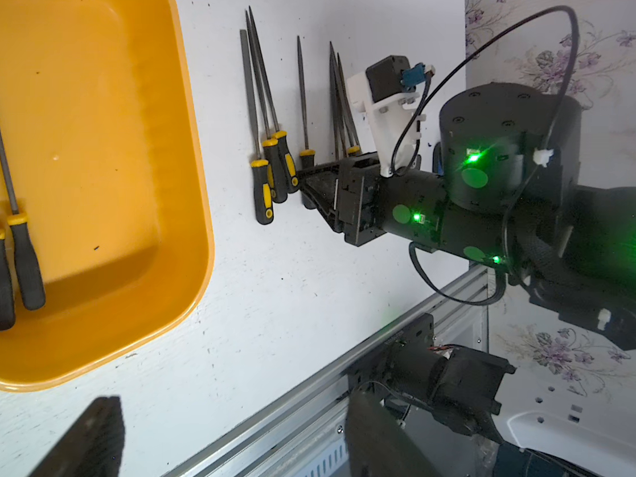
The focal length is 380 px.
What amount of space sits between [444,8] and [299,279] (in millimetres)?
461

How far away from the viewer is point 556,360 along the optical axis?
813 millimetres

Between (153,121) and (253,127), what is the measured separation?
0.116 metres

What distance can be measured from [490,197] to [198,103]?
0.772ft

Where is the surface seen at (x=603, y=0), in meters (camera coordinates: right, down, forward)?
(0.406, -0.330, 0.629)

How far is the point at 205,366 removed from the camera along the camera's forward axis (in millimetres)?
370

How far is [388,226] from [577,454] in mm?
267

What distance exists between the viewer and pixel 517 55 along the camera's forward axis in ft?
2.332

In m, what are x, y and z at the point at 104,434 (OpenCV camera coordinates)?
(-0.046, 0.040, 0.079)

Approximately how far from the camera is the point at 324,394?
513 mm

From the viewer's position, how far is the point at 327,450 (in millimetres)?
528

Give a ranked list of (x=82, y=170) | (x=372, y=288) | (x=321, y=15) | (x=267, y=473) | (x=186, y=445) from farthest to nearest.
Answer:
(x=372, y=288), (x=267, y=473), (x=321, y=15), (x=186, y=445), (x=82, y=170)

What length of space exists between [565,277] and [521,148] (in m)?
0.084

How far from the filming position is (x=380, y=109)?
0.336 meters

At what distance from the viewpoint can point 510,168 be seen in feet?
0.845

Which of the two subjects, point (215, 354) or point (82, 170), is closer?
point (82, 170)

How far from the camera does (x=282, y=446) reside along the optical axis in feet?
1.536

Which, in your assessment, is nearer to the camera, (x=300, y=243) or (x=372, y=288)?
(x=300, y=243)

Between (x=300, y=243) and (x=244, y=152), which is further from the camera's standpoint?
(x=300, y=243)

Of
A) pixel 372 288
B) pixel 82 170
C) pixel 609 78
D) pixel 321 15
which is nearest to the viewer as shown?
pixel 82 170

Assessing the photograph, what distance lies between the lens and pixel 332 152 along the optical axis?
1.524ft

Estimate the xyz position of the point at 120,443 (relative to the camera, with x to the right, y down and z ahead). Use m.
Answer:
(-0.049, 0.048, 0.093)

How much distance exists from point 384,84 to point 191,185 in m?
0.180
